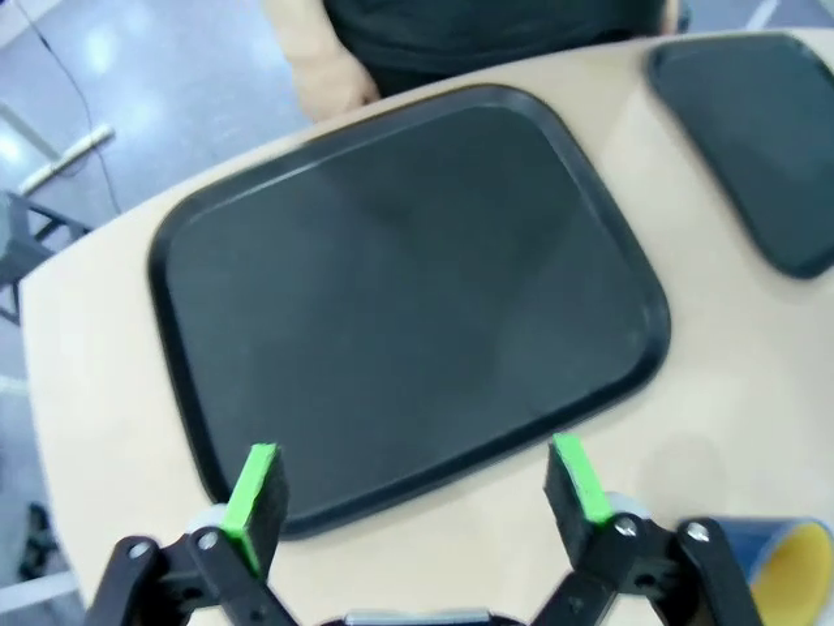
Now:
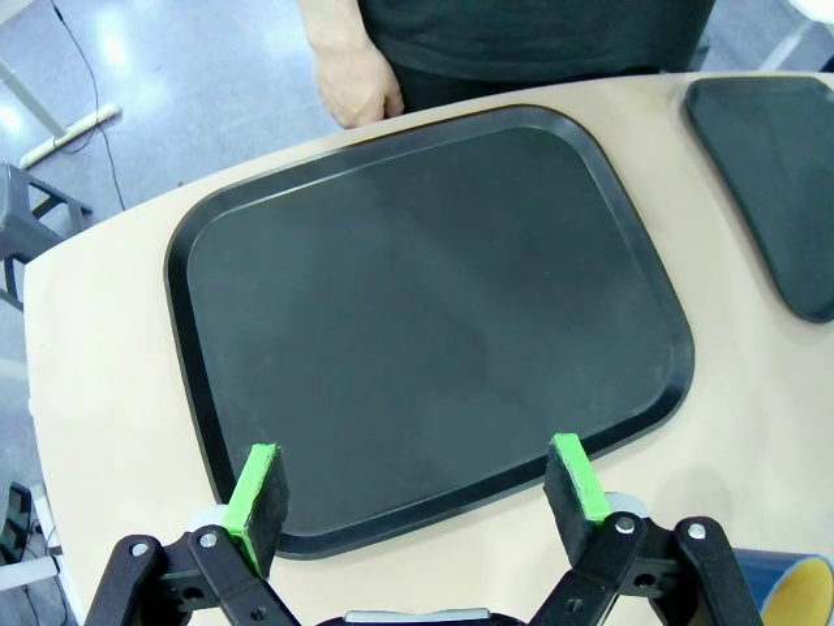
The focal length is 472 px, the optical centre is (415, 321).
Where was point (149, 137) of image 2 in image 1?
[143, 155]
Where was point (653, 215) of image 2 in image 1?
[620, 182]
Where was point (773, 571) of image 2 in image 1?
[763, 537]
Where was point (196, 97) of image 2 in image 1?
[186, 111]
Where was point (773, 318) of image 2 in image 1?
[755, 277]
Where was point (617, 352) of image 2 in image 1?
[588, 320]
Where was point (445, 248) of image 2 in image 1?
[408, 230]
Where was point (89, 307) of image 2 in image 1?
[81, 316]
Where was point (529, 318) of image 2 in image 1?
[496, 292]
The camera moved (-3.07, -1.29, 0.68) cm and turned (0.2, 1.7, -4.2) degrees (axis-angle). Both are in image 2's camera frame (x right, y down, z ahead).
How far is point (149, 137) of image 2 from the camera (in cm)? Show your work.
Match in image 1: (143, 155)
Lens distortion: too large to triangulate
Estimated depth ≈ 134.1 cm
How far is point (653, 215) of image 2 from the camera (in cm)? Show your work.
Match in image 1: (620, 182)
Lens distortion: too large to triangulate
Estimated depth ≈ 34.2 cm
